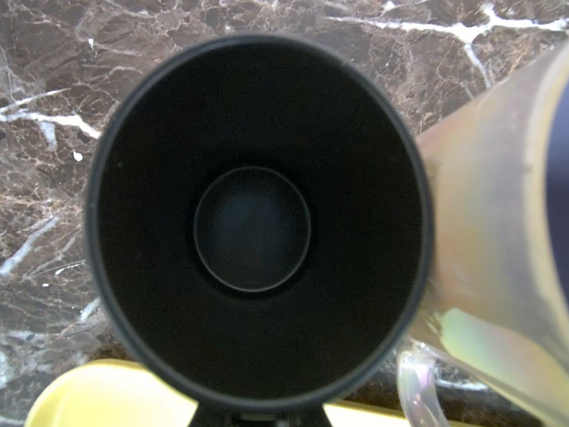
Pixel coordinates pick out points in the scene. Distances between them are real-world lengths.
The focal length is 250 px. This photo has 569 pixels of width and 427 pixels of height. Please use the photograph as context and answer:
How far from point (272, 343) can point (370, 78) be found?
169 millimetres

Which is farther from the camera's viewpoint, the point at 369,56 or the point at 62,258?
the point at 369,56

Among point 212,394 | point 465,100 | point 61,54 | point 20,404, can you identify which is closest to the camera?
point 212,394

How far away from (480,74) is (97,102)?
260mm

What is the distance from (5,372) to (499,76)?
0.356 meters

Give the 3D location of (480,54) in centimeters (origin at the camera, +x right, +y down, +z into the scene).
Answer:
(13.7, -10.6, 19.1)

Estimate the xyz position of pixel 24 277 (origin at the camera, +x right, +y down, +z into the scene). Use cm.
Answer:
(-15.1, 3.5, 12.9)

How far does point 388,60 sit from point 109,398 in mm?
260

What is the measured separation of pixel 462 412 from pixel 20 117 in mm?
314

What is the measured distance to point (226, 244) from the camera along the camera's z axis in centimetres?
13.5

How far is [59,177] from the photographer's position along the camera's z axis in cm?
13.8

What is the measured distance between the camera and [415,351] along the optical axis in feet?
0.417

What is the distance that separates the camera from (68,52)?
0.484 ft

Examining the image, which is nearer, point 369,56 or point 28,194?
point 28,194

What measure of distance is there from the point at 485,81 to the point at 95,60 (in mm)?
265

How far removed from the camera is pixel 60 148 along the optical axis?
14.0cm

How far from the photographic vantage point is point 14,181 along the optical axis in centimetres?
13.4

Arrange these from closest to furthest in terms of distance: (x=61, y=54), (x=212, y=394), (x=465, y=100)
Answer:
(x=212, y=394)
(x=61, y=54)
(x=465, y=100)

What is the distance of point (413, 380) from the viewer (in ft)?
0.415

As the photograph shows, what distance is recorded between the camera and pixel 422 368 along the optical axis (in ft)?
0.415

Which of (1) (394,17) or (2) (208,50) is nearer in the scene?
(2) (208,50)

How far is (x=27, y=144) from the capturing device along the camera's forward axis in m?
0.137

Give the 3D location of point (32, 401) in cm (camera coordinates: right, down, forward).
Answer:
(-13.8, 9.7, 12.3)
